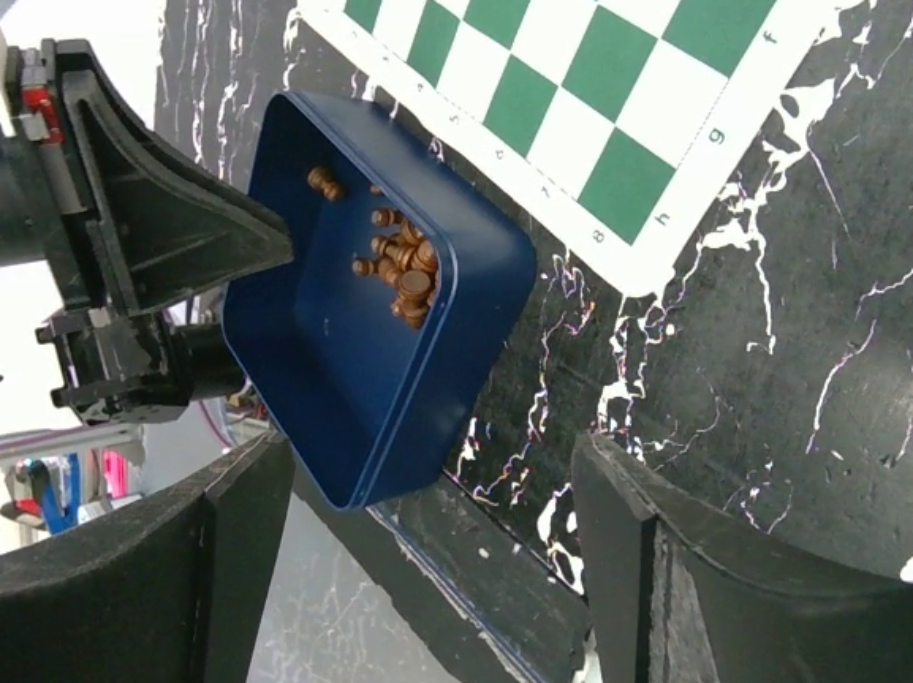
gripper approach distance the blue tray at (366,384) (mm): 201
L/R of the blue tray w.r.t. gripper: left
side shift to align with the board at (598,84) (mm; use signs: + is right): 69
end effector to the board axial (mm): 200
